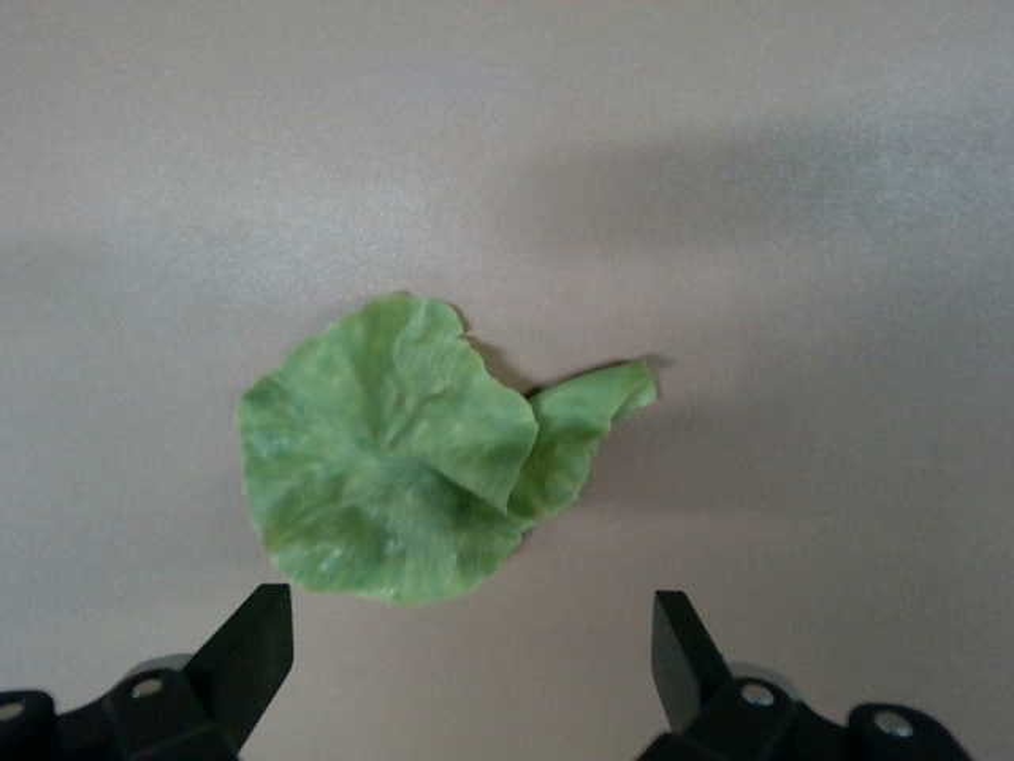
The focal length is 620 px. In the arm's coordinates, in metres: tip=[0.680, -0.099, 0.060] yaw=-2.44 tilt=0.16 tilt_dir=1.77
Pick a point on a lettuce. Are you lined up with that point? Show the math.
Lettuce: pixel (409, 462)
Where the gripper would land: (494, 527)
Error right in the image ≈ -0.031 m
Error up in the image ≈ 0.022 m
Image right, in the arm's axes = (cos(yaw), sin(yaw)) = (cos(-2.44), sin(-2.44)) = (-0.764, -0.645)
Image up, in the arm's axes = (-sin(yaw), cos(yaw)) = (0.645, -0.764)
Move = error right × image right + error up × image up = -0.031 × (-0.764, -0.645) + 0.022 × (0.645, -0.764) = (0.038, 0.003) m
New position = tip + move = (0.680, -0.099) + (0.038, 0.003) = (0.718, -0.096) m
Distance to move = √(0.038² + 0.003²) = 0.038 m
Lined up (within 0.02 m)? 0.038 ≥ 0.02, so no
